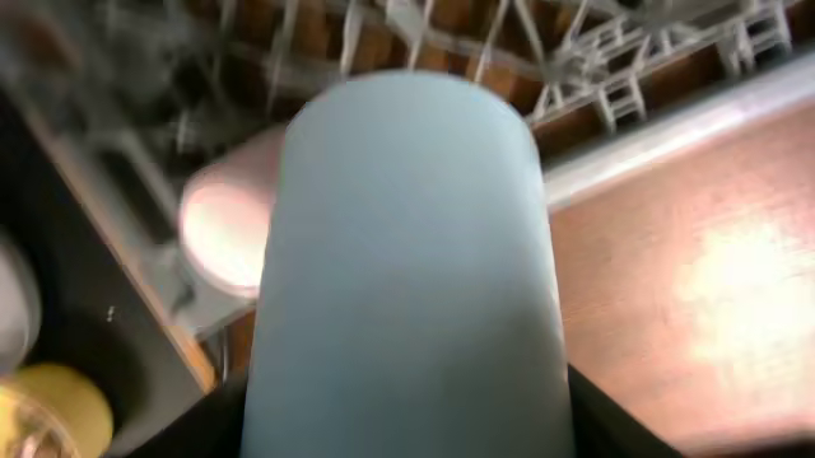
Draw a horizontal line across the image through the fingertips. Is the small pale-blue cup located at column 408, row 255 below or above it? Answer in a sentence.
In the image, the small pale-blue cup located at column 408, row 255 is above the fingertips.

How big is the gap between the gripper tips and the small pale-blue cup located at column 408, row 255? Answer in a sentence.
The distance separating the small pale-blue cup located at column 408, row 255 from the fingertips is 43 mm.

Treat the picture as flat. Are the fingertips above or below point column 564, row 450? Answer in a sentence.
The fingertips appear above point column 564, row 450 in the picture.

